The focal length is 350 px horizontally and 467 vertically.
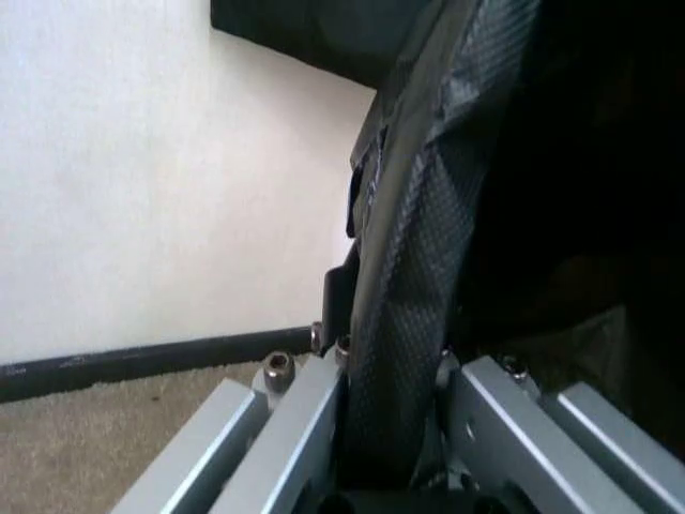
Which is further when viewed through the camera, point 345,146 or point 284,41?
point 345,146

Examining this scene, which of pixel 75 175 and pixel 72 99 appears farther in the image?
pixel 75 175

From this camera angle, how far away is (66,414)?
0.462 m

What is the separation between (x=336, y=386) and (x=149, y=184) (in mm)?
371

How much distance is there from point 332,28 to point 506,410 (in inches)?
12.21

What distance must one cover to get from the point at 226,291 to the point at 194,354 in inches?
4.23

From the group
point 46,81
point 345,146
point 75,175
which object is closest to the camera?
point 46,81

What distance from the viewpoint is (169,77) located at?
32.6 cm

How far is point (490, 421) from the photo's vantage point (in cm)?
7.4

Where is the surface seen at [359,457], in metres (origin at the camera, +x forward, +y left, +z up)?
(0.082, -0.004, -0.036)

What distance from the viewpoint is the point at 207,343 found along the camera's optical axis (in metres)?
0.547

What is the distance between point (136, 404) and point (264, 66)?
40.6 centimetres

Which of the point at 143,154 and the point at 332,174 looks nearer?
the point at 143,154

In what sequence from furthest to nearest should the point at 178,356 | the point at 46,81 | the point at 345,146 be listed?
the point at 178,356
the point at 345,146
the point at 46,81

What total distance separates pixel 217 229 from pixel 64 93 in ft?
0.606

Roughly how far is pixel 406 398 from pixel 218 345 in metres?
0.532

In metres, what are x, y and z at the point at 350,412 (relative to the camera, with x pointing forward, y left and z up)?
(0.081, -0.002, -0.027)

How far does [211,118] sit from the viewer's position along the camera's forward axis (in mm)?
361

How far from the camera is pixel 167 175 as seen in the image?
37.8 cm

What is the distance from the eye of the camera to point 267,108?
1.239ft

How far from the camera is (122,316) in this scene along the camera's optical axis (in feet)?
1.516

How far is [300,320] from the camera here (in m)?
0.609

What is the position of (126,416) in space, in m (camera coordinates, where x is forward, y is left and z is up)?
(0.487, 0.305, -0.168)
